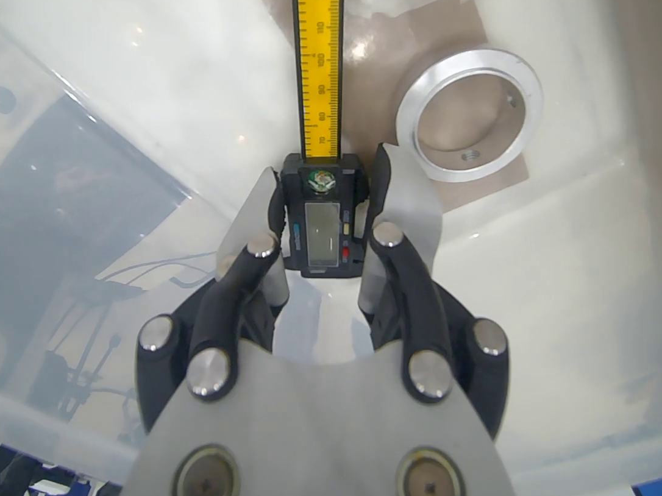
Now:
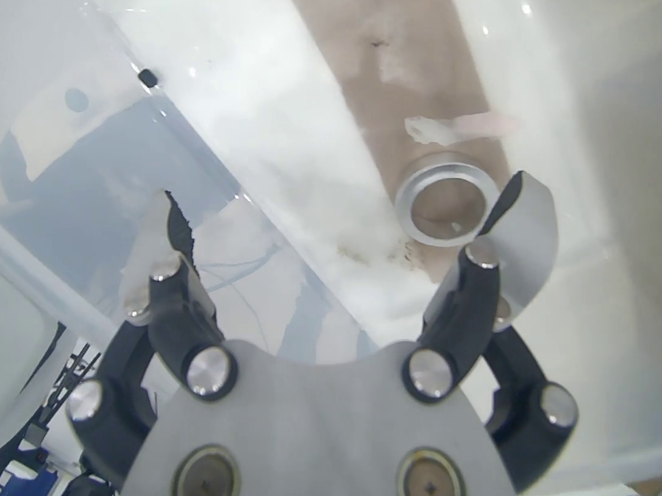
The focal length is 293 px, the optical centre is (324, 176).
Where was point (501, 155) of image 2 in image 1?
[480, 25]
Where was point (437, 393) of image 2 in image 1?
on the gripper
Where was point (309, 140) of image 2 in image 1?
[203, 39]
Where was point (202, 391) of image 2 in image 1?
on the gripper
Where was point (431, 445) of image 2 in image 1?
on the gripper
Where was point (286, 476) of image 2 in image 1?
on the gripper
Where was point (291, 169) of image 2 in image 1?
[190, 90]
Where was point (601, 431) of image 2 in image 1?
[611, 368]
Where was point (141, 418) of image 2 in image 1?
on the gripper
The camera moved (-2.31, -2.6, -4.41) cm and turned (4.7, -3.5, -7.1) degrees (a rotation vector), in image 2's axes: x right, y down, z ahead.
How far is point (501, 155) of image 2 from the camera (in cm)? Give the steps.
Match in image 1: (480, 25)
Lens distortion: small
Without the rotation = (480, 25) rotated by (-4.7, 3.5, 7.1) degrees = (514, 71)
Disparity in y = 71 - 155 = -84 px
Pixels from centre = 71 - 176 = -105 px
Depth = (focal length · move down - pixels from centre · move ahead) / disparity = (293 · (-2.6) - (-105) · (-4.41)) / (-84) = (-761.8 - 463.05) / (-84) = -1224.85 / (-84) = 14.6 cm
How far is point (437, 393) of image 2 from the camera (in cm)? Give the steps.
Match in image 1: it moves with the camera, so can't triangulate
Estimated depth ≈ 5.2 cm
